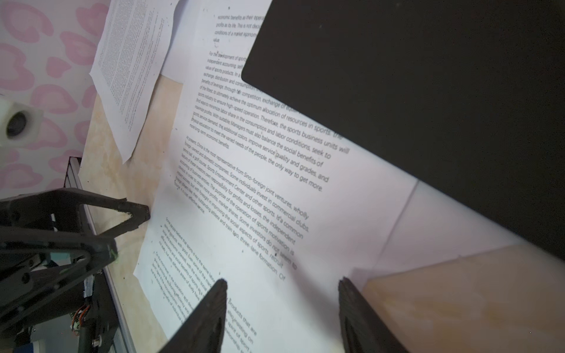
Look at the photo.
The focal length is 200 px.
**What distance separates pixel column 452, row 253 from the camera?
[A] 0.05 meters
[B] 0.08 meters
[C] 0.11 meters**
B

**Which object has the greater depth, pixel column 134, row 78 or pixel column 398, row 225?
[A] pixel column 398, row 225
[B] pixel column 134, row 78**
B

**Give an estimate of the distance between pixel column 56, row 39 and pixel column 398, row 225.
[A] 0.61 meters
[B] 0.32 meters**
A

**Please tell me the depth of pixel column 249, row 109 as seen from the camera.
[A] 0.14 meters
[B] 0.27 meters**
A

**Work out how far pixel column 91, row 335 is from the camera's viewpoint.
[A] 0.56 meters
[B] 0.26 meters**
B

**Between pixel column 452, row 253 and pixel column 134, row 78, how far is it?
[A] 0.36 meters
[B] 0.21 meters
[C] 1.09 meters
[D] 0.63 meters**
A

**Which is closest to the camera between pixel column 56, row 39 and pixel column 305, row 299?
[A] pixel column 56, row 39
[B] pixel column 305, row 299**
B

**Pixel column 91, row 335 to pixel column 305, row 299, how far?
[A] 0.33 meters
[B] 0.52 meters**
A

